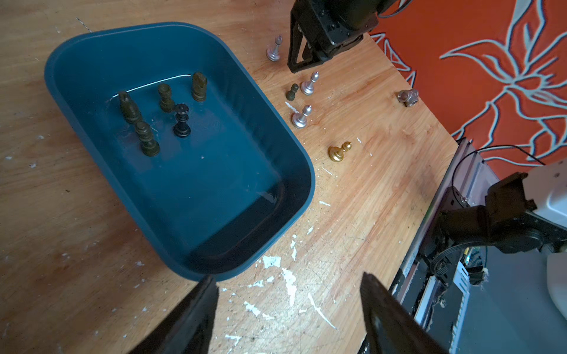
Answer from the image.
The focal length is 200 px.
Only counting the approach direction, the brownish-gold pawn at (335, 151) is forward of the fingertip plane by 234mm.
In the photo, the brownish-gold pawn at (335, 151) is found to the right of the gripper.
